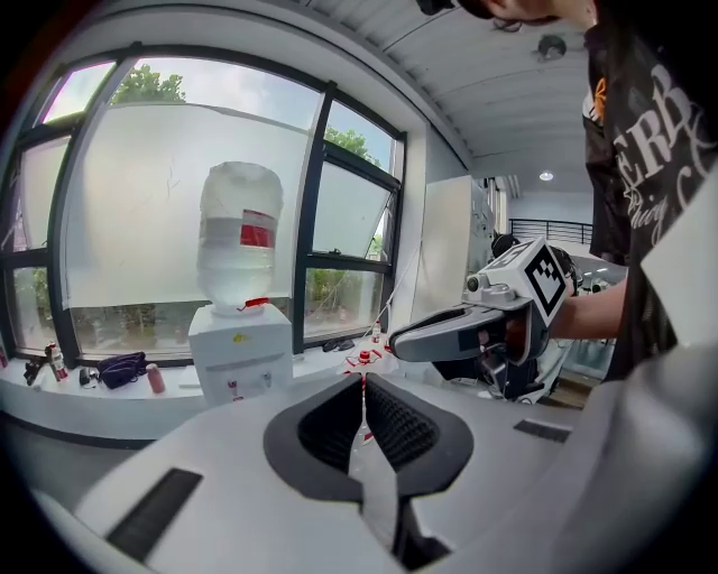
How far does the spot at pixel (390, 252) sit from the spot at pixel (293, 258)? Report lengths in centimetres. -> 95.8 cm
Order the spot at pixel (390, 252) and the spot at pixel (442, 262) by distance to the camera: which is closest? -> the spot at pixel (442, 262)
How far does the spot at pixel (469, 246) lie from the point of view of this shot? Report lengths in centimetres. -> 114.8 cm
